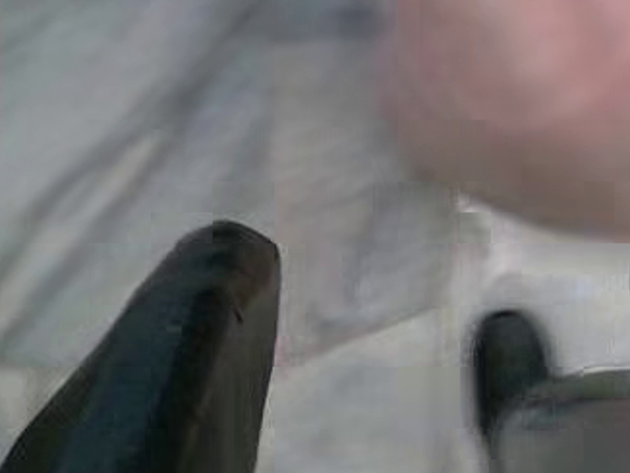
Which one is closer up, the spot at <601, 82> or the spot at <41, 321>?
the spot at <601, 82>

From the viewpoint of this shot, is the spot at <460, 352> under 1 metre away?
yes

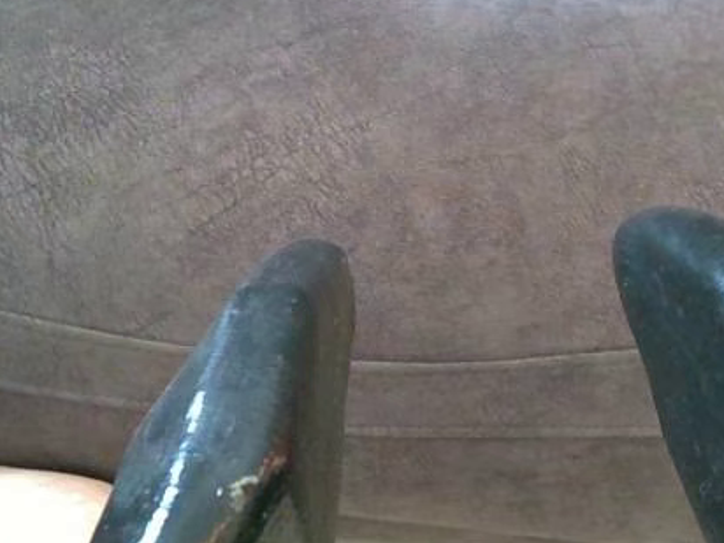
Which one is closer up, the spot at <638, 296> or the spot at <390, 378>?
the spot at <638, 296>

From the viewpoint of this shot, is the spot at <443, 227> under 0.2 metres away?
no

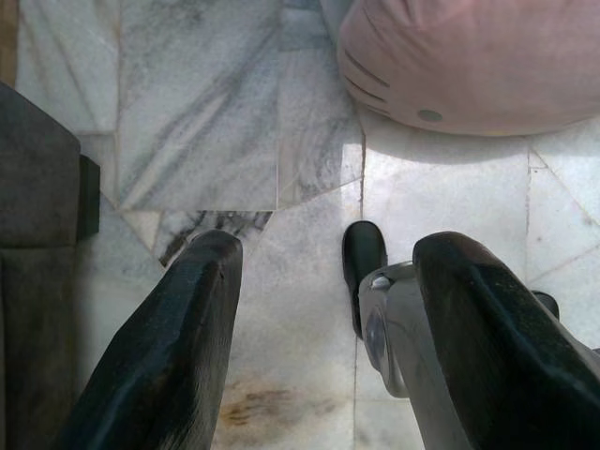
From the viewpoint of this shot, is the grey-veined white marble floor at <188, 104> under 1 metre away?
yes

